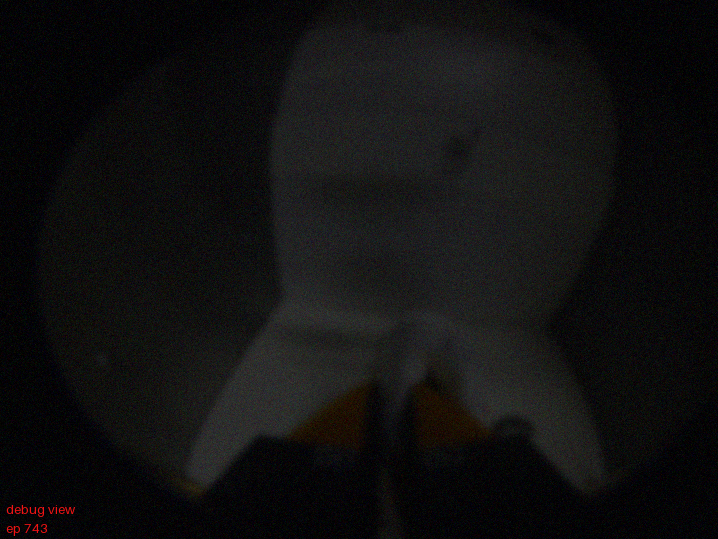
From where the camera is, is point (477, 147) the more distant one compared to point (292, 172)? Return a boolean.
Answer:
False
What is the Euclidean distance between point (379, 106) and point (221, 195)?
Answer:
0.149 meters.
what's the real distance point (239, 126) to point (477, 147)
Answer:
0.192 meters.
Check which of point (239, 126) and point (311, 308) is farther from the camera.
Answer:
Point (311, 308).
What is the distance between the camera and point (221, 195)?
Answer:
0.154 meters.
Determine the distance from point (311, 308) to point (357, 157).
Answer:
0.185 meters.
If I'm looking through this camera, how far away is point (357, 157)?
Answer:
0.188 meters.
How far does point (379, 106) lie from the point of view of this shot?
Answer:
0.162 meters.
